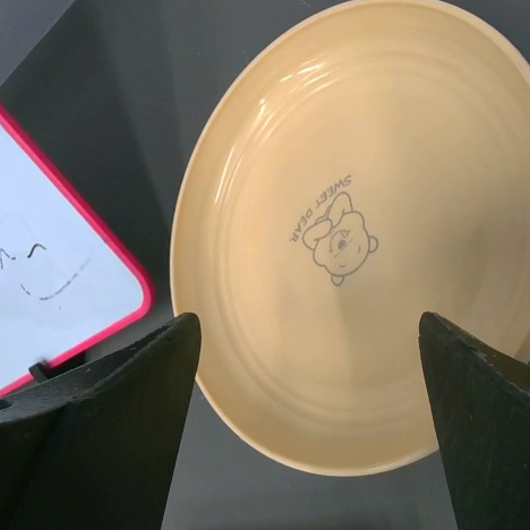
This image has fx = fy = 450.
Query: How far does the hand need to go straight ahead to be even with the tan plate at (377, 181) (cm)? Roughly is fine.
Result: 8 centimetres
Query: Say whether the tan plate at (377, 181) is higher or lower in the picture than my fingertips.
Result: Higher
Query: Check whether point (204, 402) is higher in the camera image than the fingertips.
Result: No
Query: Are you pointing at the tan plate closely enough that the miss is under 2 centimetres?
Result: No
